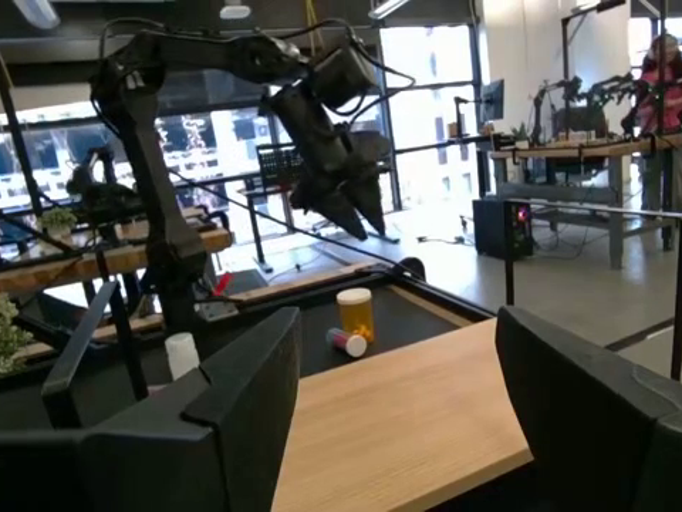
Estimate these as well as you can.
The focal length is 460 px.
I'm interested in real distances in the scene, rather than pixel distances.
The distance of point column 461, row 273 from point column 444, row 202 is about 1216 millimeters.
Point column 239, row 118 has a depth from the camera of 3442 millimeters.
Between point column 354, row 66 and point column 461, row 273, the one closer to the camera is point column 354, row 66.
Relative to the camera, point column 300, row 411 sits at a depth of 425 millimeters.
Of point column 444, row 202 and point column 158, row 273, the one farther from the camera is point column 444, row 202.
